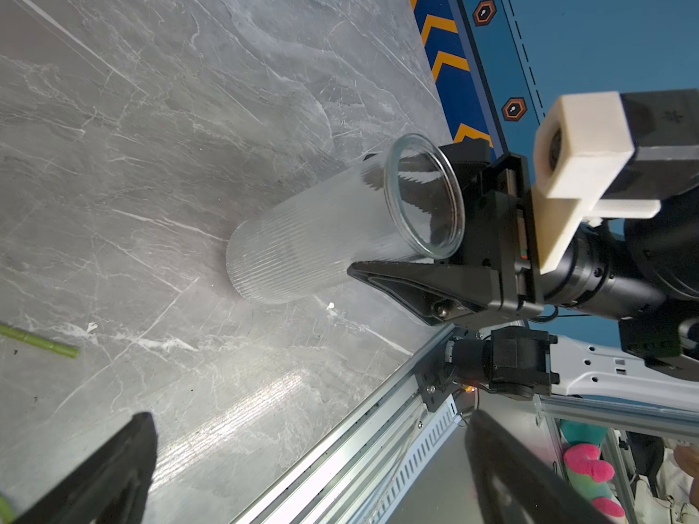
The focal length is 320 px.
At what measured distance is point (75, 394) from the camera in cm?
21.8

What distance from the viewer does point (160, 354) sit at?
261 mm

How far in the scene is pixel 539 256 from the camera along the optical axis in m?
0.198

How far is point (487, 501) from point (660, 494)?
1601mm

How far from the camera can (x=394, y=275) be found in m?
0.193

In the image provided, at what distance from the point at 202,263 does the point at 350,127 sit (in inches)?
12.00

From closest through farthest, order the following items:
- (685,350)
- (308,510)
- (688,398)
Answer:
1. (685,350)
2. (308,510)
3. (688,398)

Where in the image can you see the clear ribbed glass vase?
(302,244)

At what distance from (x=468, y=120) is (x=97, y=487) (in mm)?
836

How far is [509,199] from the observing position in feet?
0.669

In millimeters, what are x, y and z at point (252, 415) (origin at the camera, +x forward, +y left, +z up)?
(313, 99, -142)

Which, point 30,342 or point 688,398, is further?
point 688,398

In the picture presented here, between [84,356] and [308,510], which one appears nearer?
[84,356]

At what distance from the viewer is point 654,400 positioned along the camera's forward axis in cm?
40.4

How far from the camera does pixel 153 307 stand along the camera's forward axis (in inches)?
10.31

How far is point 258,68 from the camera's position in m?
0.378

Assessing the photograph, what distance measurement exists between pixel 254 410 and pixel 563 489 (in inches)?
11.65

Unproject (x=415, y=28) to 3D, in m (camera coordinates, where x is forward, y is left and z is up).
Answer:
(0.682, -0.136, 0.469)
